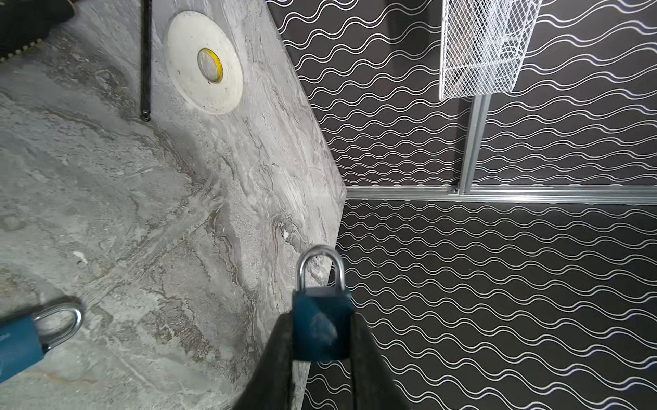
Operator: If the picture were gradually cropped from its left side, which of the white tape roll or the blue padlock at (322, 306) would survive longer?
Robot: the blue padlock
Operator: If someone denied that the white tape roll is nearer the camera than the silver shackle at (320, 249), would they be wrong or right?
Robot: right
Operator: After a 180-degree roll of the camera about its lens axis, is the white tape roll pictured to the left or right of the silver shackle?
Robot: right
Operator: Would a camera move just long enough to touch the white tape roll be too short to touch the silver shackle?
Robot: no
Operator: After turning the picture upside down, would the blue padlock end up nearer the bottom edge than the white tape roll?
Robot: no
